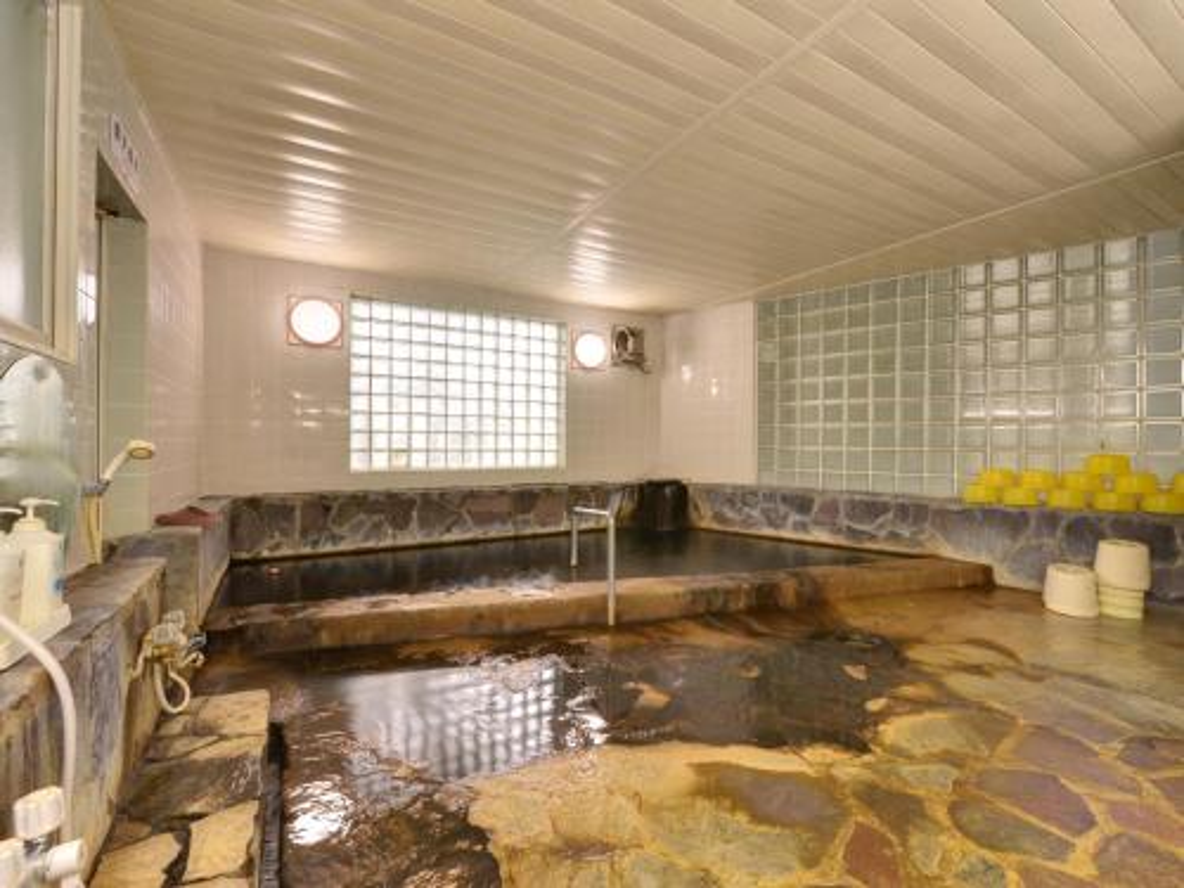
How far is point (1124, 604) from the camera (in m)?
4.242
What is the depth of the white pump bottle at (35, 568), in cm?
136.0
